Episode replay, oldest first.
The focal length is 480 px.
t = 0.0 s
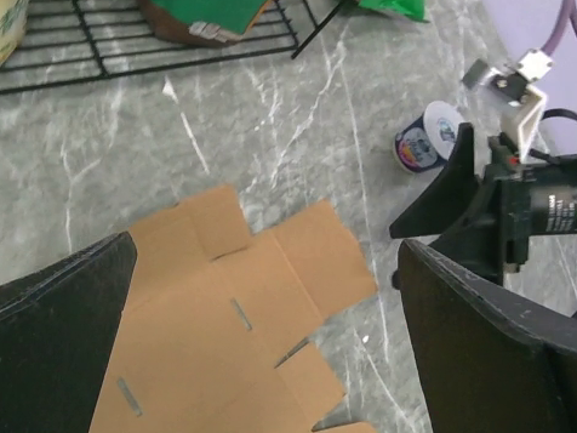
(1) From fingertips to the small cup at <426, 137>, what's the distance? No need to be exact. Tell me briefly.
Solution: About 39 centimetres straight-line.
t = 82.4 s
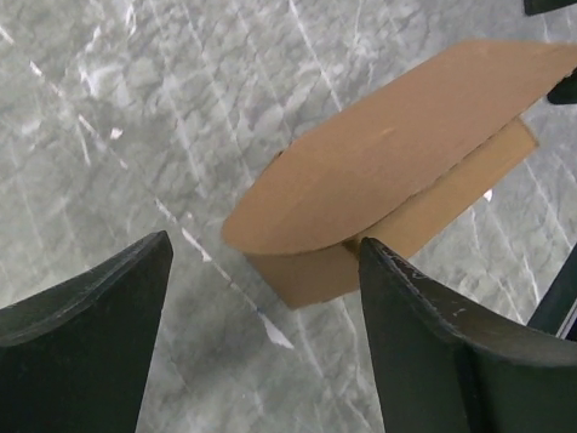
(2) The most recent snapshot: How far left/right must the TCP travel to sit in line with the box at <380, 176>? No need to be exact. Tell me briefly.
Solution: Roughly 4 centimetres to the right.
